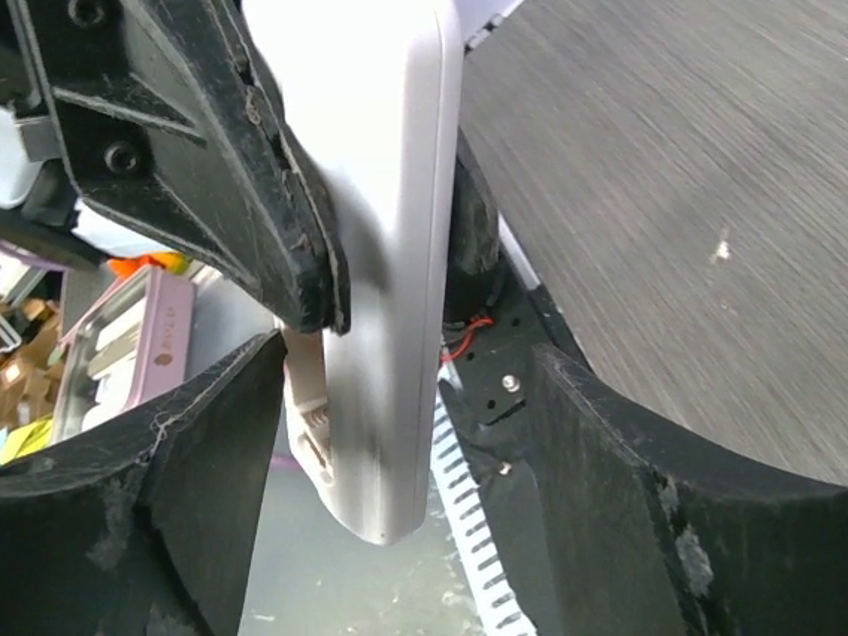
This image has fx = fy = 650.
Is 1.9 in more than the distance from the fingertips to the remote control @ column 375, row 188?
No
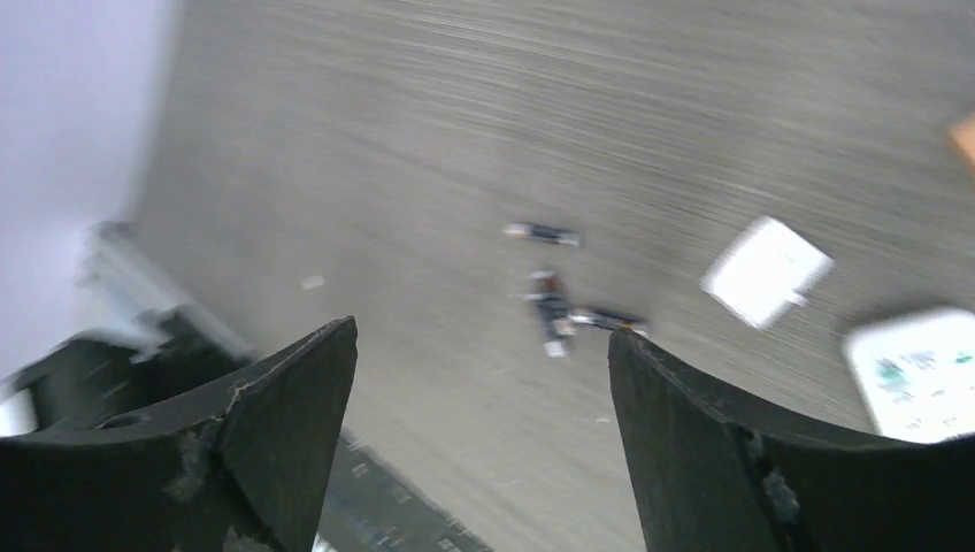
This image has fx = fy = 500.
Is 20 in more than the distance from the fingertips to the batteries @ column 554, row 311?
Yes
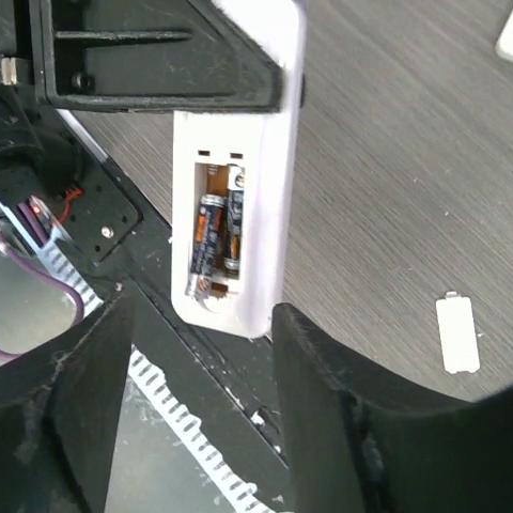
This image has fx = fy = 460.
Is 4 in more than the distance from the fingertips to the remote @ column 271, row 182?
Yes
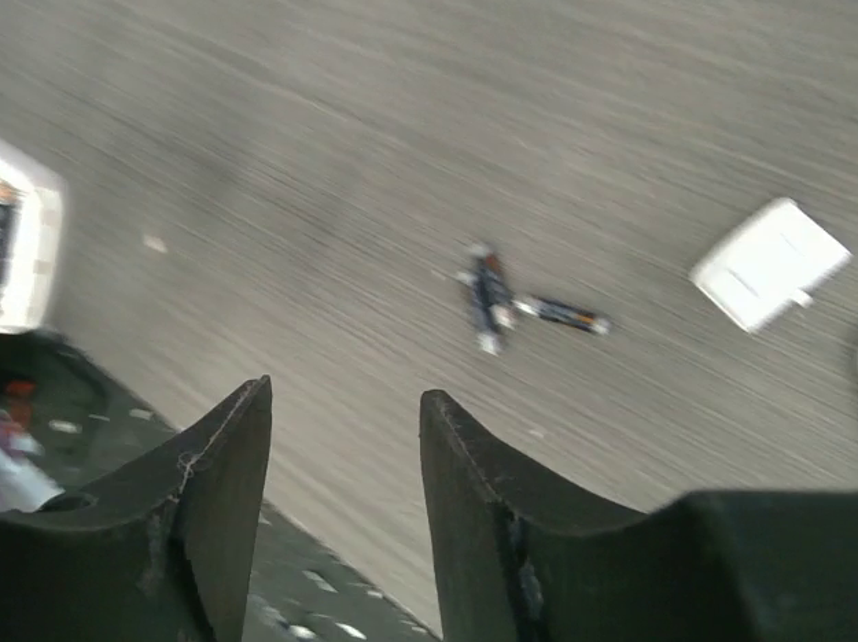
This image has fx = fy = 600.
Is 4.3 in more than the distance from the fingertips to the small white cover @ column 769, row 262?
No
